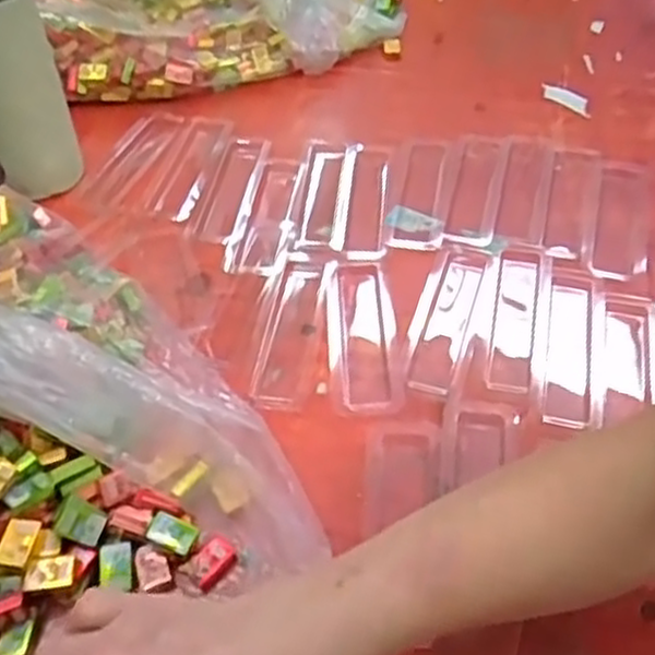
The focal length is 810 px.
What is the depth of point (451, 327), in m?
0.571
